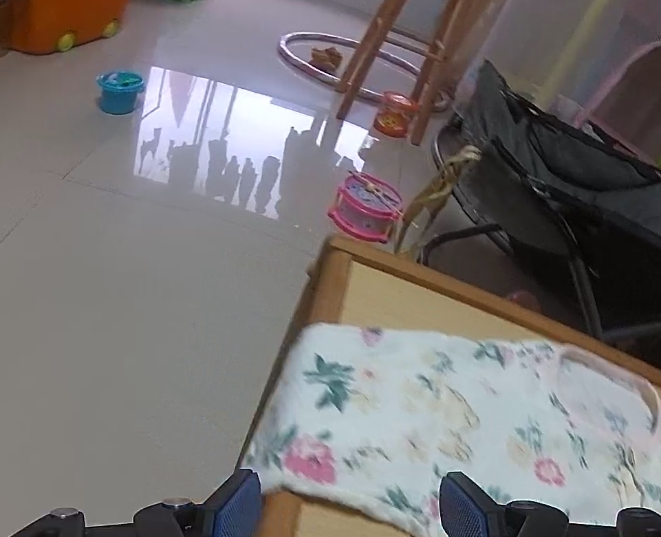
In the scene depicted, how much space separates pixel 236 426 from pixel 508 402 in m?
0.564

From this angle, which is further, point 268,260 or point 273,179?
point 273,179

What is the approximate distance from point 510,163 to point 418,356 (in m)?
0.416

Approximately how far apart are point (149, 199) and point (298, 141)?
58.8 centimetres

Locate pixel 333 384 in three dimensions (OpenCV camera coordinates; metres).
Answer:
(0.001, 0.064, 0.282)

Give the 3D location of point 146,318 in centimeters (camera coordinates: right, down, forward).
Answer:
(-33.3, 8.2, 88.9)

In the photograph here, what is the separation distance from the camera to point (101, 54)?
66.24 inches

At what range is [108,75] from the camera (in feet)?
4.375

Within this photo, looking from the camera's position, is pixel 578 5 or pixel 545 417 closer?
pixel 545 417

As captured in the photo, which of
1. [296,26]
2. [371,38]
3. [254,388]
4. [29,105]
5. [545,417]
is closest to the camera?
[545,417]

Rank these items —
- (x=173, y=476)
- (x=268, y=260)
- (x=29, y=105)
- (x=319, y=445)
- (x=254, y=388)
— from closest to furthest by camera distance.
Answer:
(x=319, y=445) < (x=173, y=476) < (x=254, y=388) < (x=268, y=260) < (x=29, y=105)

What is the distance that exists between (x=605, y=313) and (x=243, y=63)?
67.30 inches

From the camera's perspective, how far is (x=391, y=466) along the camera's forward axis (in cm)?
24.7

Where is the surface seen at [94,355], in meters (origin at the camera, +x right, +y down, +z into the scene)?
(-0.401, 0.133, 0.801)

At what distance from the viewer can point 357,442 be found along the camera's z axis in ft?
0.833

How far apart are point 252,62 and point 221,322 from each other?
1437 mm

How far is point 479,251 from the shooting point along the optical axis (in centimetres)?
136.3

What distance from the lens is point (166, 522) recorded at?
8.7cm

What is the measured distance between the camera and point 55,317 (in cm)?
82.8

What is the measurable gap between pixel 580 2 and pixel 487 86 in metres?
0.493

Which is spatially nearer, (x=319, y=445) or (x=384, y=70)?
(x=319, y=445)

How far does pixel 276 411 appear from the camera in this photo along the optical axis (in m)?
0.269

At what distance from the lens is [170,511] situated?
92 mm
